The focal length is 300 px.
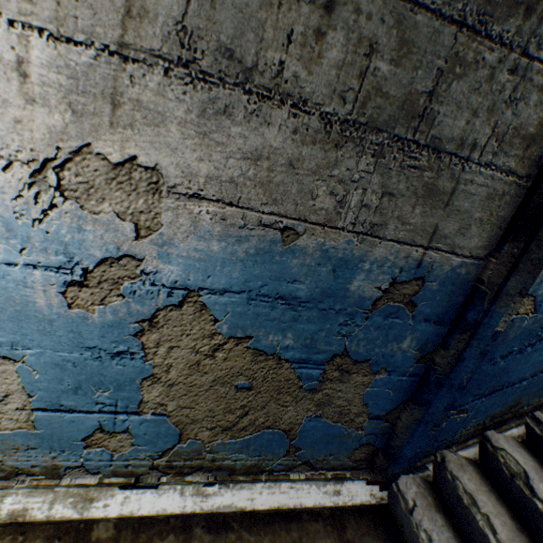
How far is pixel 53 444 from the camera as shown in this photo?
136 cm

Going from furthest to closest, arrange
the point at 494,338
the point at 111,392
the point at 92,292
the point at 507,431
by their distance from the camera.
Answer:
the point at 507,431
the point at 494,338
the point at 111,392
the point at 92,292

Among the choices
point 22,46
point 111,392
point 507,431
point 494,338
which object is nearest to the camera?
point 22,46

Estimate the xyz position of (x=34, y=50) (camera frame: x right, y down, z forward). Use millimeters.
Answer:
(-592, -556, 756)

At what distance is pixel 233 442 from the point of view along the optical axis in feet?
5.02

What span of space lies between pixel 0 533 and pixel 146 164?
5.68ft

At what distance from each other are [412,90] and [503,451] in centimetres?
201

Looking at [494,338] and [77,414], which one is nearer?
[77,414]

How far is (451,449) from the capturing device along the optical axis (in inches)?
72.6

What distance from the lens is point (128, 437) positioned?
141 cm

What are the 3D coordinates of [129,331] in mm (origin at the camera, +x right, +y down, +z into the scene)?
(-531, 223, 1160)

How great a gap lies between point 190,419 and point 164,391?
21cm

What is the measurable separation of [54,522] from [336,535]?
138cm

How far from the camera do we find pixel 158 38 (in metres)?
0.78

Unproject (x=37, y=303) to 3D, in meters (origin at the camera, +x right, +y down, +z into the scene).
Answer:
(-0.80, 0.11, 1.06)

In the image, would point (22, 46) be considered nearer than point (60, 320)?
Yes

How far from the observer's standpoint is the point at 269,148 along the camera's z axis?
0.93 metres

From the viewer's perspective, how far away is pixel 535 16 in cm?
83

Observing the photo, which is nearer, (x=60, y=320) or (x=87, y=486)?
(x=60, y=320)

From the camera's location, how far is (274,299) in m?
1.19

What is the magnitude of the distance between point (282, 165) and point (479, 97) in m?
0.68

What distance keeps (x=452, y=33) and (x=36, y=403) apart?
196cm

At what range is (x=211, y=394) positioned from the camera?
1.36m
